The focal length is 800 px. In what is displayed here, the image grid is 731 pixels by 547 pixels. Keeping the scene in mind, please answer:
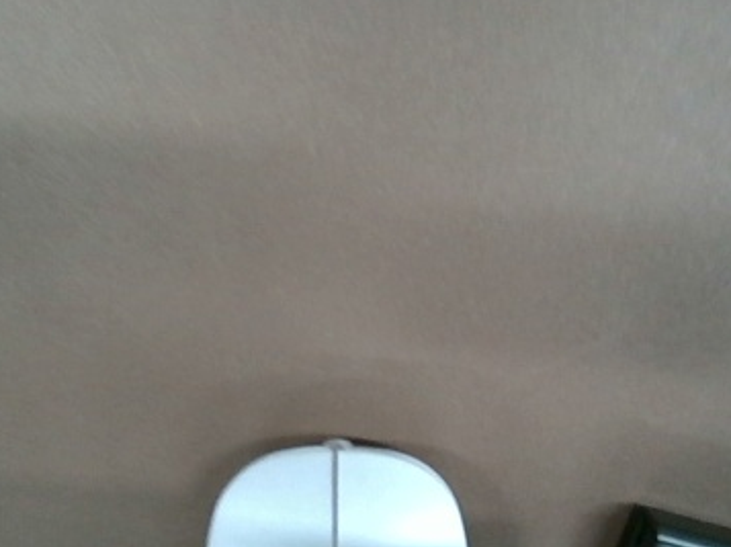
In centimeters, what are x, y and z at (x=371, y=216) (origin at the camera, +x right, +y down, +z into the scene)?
(0.1, -1.1, 16.4)

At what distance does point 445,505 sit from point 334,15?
99 millimetres

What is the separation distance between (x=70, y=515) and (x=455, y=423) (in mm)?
90

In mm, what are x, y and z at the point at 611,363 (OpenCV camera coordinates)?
(52, 19, 167)

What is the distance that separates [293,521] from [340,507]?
0.033ft

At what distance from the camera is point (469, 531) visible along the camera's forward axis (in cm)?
17.4

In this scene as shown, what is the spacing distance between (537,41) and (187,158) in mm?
72

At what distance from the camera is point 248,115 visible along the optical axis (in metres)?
0.161

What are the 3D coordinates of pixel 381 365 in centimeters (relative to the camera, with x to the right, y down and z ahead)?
(0.3, 2.0, 16.8)

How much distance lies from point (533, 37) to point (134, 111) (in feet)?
0.261

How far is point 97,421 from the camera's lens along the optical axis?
0.171 meters

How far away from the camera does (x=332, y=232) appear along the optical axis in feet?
0.539

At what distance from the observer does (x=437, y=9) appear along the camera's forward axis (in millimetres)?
158

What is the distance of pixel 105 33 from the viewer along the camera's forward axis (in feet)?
0.524

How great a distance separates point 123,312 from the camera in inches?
6.60

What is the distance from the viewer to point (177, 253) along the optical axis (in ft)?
0.543

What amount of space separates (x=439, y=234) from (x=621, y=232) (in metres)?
0.037

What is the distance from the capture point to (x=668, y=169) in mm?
161
